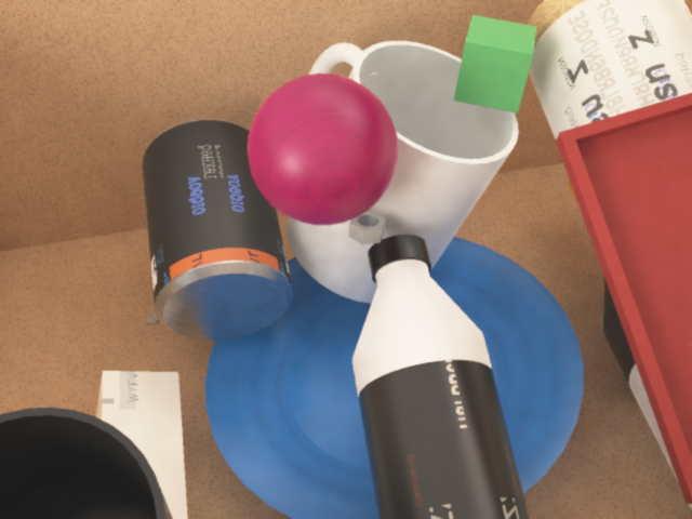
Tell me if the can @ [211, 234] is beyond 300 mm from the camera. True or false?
true
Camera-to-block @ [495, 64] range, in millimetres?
Roughly 397 mm.
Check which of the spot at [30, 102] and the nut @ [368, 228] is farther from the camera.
The farther one is the spot at [30, 102].
